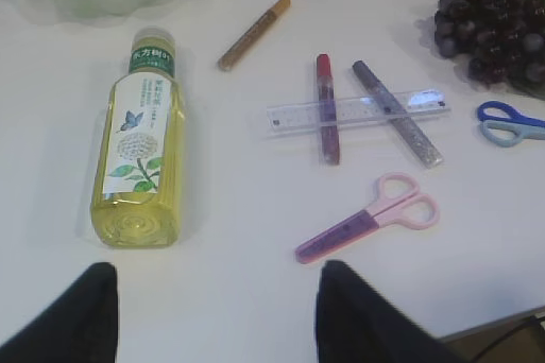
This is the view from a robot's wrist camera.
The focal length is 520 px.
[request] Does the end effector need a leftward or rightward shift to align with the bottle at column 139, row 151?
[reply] left
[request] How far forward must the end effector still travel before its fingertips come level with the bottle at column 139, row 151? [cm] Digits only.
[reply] 24.5
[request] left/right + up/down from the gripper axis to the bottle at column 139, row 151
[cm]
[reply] left 5.2, down 5.4
